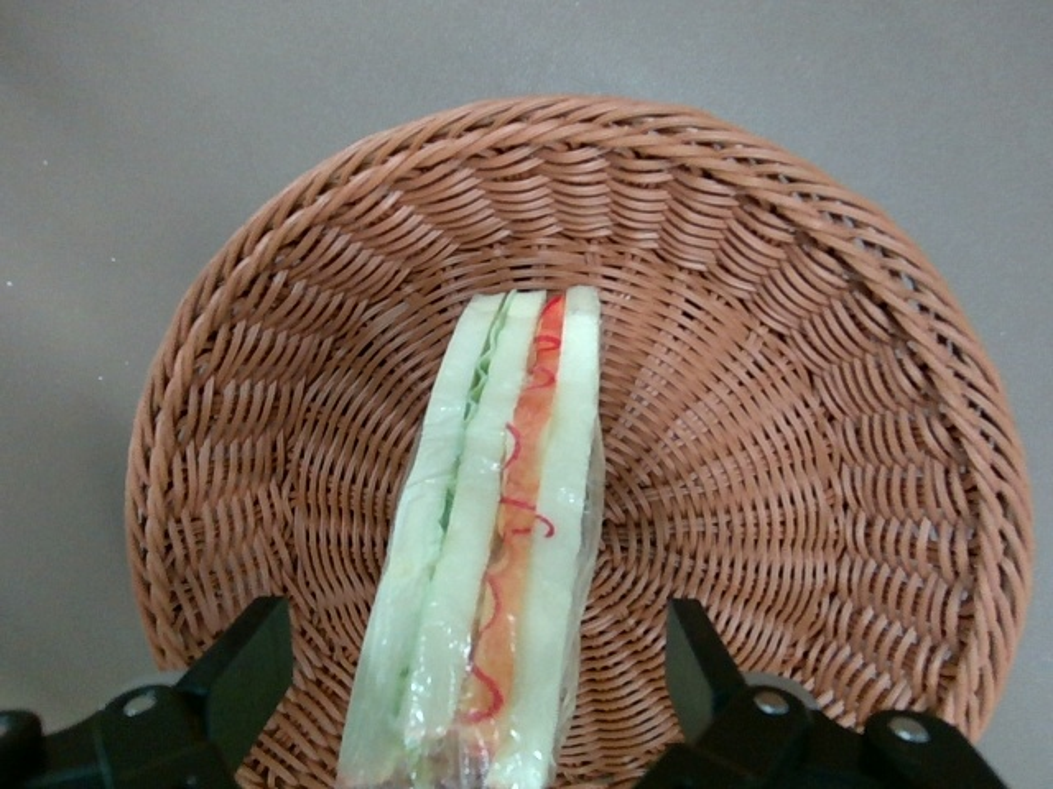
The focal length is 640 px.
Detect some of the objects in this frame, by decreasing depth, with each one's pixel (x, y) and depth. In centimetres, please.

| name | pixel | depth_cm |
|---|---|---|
| brown wicker basket | [810, 441] | 23.3 |
| wrapped sandwich | [466, 676] | 14.5 |

